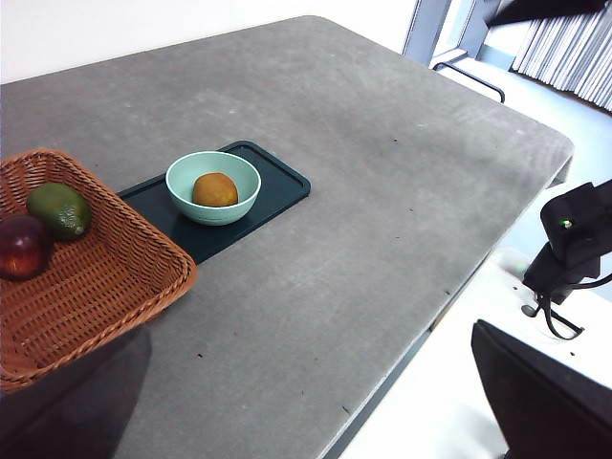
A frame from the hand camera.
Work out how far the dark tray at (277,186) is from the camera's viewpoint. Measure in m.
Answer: approx. 0.668 m
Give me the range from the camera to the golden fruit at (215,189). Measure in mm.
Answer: approx. 568 mm
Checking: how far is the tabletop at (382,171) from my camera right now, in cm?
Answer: approx. 74.8 cm
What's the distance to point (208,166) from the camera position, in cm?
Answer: approx. 61.8 cm
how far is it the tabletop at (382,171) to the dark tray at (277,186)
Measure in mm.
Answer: approx. 195 mm
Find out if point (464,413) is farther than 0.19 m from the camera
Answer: yes
